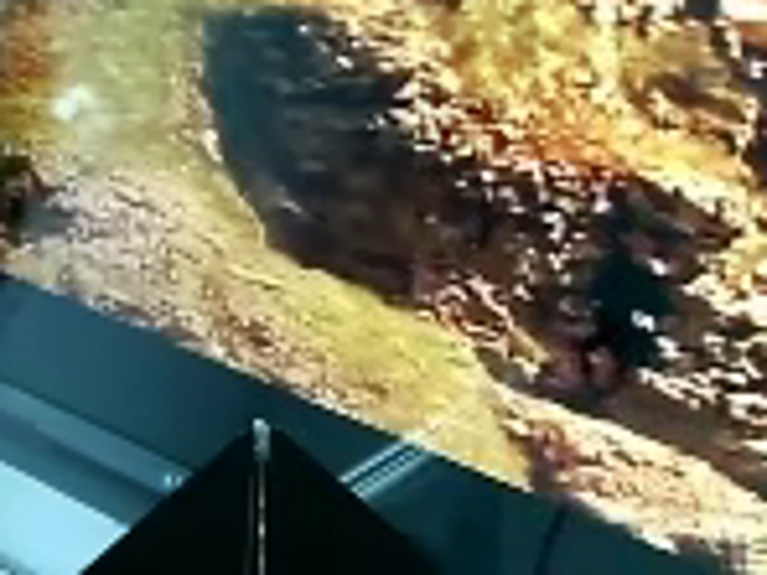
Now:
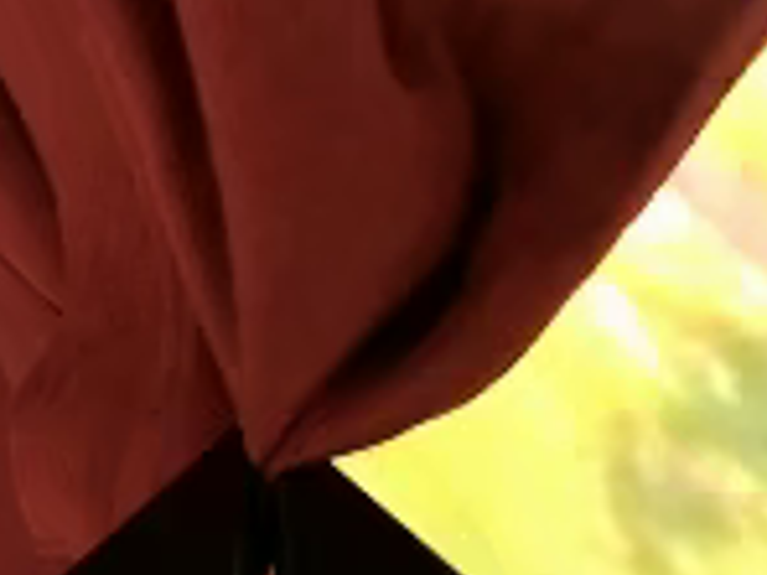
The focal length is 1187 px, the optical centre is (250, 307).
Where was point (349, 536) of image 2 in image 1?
on the gripper
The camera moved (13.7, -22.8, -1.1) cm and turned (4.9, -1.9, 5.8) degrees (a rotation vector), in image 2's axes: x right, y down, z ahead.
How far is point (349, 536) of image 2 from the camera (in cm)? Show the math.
Match in image 1: it moves with the camera, so can't triangulate
Depth by eye ≈ 15.2 cm
